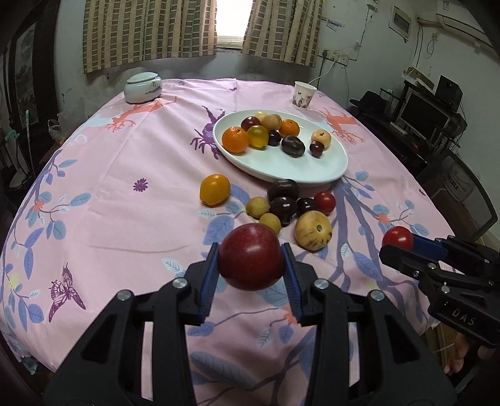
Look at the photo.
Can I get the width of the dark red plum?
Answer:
36 mm
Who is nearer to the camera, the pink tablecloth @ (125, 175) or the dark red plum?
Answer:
The dark red plum
